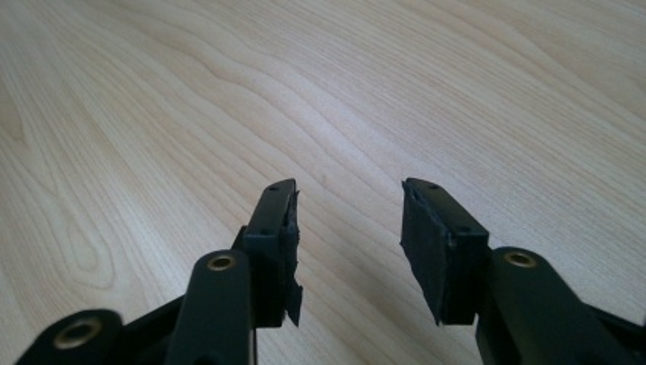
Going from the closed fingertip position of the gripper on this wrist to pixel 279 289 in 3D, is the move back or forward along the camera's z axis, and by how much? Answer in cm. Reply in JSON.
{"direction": "back", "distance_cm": 3.9}

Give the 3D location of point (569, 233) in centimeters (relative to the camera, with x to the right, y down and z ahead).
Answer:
(10.1, 2.0, 13.3)

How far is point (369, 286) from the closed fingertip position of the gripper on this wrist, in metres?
0.04

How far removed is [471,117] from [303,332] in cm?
12.5

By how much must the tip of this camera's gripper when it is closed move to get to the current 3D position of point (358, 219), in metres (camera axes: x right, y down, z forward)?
(0.007, 0.008, 0.035)

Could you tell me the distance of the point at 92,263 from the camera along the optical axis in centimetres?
15.5

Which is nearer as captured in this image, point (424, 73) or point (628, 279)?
point (628, 279)

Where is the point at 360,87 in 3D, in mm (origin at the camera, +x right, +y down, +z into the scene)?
(21, -51, 176)

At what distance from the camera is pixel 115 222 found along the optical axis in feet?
0.53

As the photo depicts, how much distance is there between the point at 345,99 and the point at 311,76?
2.5cm

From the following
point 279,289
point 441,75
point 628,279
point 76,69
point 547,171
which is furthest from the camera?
point 76,69

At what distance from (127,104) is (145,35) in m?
0.06

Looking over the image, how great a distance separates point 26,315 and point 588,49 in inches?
11.82

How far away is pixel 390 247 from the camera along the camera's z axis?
140 millimetres

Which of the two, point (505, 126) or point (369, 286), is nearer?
point (369, 286)

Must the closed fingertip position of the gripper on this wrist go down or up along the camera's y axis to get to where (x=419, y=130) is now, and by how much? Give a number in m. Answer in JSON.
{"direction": "up", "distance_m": 0.034}

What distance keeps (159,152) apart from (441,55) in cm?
16.0

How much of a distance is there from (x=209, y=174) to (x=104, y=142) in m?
0.07

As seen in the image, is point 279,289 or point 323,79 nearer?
point 279,289

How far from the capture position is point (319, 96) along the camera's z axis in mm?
177

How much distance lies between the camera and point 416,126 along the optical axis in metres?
0.16

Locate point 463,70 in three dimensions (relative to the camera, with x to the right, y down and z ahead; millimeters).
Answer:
(74, -59, 172)

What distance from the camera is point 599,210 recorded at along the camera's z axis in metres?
0.14

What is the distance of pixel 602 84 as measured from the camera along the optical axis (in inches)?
6.24

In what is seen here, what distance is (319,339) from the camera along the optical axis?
129 mm

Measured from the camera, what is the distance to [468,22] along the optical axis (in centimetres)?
18.5

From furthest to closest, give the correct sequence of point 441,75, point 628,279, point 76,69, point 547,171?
point 76,69, point 441,75, point 547,171, point 628,279
